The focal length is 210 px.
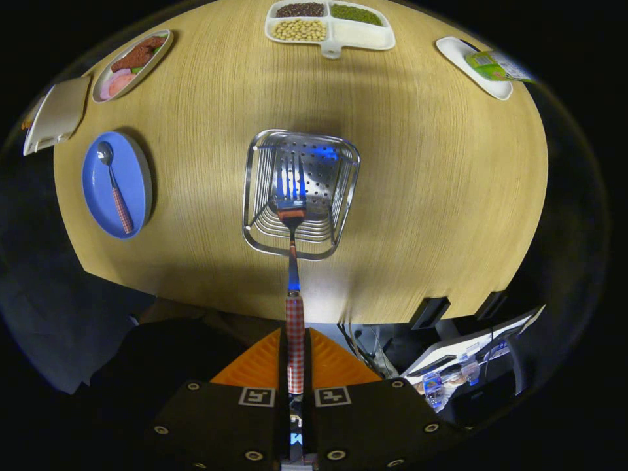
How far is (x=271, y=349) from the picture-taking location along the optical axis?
10.7 cm

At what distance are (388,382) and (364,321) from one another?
0.282 metres

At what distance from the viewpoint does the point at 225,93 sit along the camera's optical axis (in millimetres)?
179

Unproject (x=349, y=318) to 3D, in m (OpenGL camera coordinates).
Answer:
(0.060, -0.154, -0.323)

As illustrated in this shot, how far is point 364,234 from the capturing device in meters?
0.254

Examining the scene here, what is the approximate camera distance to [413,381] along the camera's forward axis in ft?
1.317

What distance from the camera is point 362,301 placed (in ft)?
0.996

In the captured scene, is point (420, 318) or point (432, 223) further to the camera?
point (420, 318)

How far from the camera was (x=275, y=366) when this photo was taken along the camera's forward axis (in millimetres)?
89

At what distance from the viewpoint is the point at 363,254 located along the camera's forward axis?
0.266m

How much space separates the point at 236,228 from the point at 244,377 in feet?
0.717

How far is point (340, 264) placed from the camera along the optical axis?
27.7 cm

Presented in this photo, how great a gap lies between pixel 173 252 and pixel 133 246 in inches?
4.46

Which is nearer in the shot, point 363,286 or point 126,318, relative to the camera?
point 363,286

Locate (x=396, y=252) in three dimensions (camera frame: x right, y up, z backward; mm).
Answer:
(106, -25, -262)

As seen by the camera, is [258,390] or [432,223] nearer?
[258,390]

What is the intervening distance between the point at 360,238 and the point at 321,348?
172 mm
